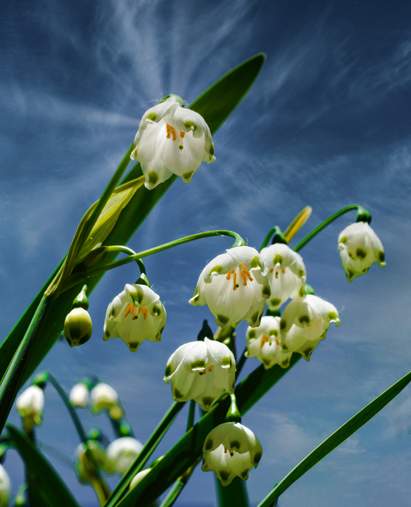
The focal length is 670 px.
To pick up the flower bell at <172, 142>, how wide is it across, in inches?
About 0.9 inches.
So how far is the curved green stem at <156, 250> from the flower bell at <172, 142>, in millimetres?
About 31 millimetres.
